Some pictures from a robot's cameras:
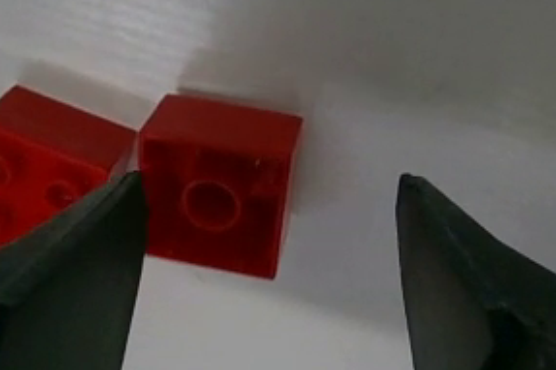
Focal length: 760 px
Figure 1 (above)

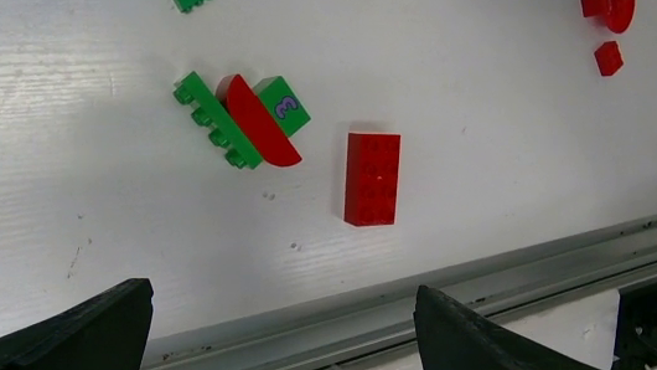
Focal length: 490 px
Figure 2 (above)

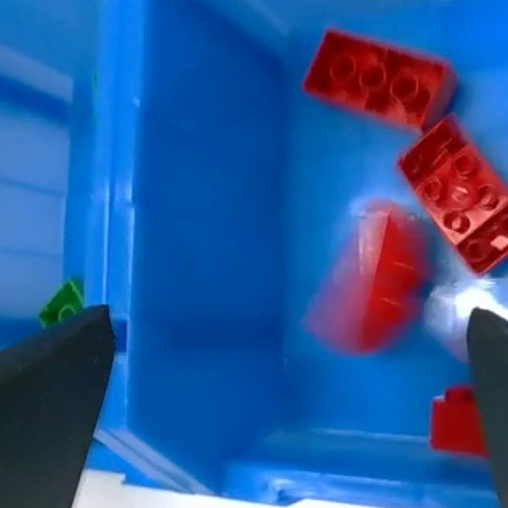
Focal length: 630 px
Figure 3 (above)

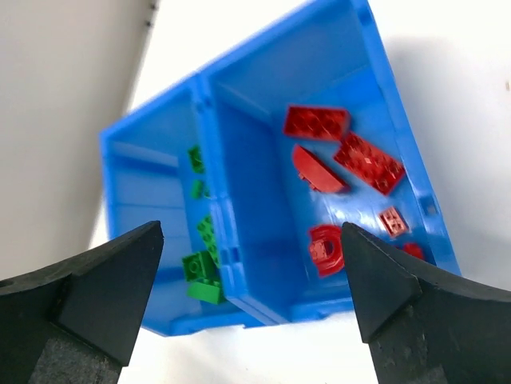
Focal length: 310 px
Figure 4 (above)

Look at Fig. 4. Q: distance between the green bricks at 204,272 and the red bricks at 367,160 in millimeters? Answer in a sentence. I'd say 221 mm.
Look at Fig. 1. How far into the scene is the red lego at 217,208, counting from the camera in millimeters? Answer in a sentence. I'd estimate 162 mm.
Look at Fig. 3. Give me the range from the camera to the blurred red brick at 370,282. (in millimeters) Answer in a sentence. It's about 262 mm away.
